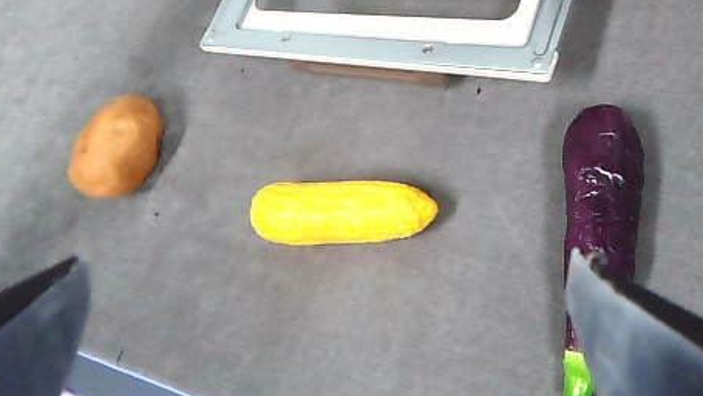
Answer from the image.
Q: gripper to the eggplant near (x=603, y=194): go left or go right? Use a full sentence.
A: Relative to the end effector, the eggplant near (x=603, y=194) falls on the right.
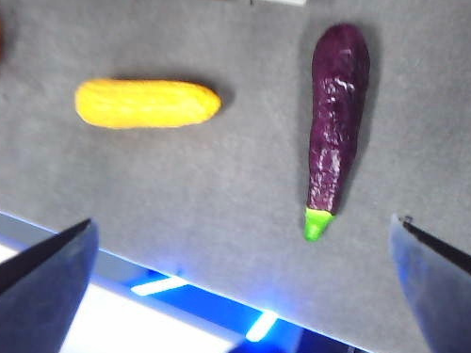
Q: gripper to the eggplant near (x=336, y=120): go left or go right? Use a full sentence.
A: Relative to the end effector, the eggplant near (x=336, y=120) falls on the right.
